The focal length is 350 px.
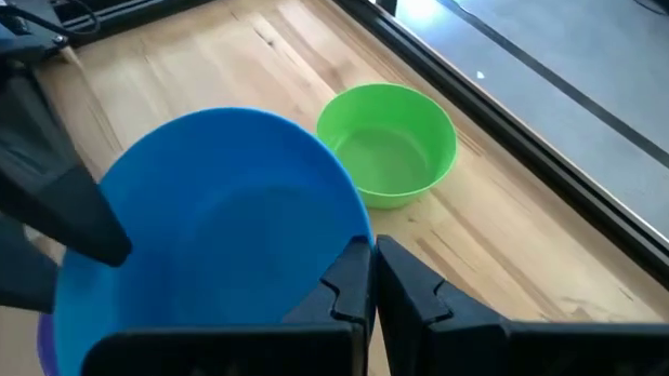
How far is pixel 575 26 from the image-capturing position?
1872 mm

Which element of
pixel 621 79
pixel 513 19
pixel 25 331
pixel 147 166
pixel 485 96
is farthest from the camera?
pixel 513 19

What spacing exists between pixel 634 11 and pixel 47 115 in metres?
2.76

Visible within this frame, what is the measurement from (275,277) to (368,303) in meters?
0.08

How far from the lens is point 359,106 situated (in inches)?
12.88

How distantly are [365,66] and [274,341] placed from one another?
39.9cm

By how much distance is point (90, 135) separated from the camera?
341mm

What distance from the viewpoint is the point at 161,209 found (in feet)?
0.47

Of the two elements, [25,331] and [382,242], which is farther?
[25,331]

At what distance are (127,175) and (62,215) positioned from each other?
0.03m

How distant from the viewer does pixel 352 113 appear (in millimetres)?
329

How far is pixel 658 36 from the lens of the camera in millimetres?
1843

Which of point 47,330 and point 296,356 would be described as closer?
point 296,356

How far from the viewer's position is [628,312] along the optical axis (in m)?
0.26

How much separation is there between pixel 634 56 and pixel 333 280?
2386 millimetres

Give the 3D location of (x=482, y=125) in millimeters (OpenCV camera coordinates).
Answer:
(150, -63, 352)

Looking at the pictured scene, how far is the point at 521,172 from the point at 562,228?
0.06 meters

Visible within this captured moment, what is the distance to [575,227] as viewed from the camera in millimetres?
299

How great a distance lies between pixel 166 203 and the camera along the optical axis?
145 mm

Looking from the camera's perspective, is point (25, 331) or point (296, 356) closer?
point (296, 356)

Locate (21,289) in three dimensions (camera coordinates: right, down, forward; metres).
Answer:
(-0.111, 0.036, 0.124)

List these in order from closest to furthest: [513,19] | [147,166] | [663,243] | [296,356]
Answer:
[296,356] < [147,166] < [663,243] < [513,19]

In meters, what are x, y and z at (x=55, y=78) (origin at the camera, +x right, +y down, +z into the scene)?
(-0.300, -0.118, 0.378)
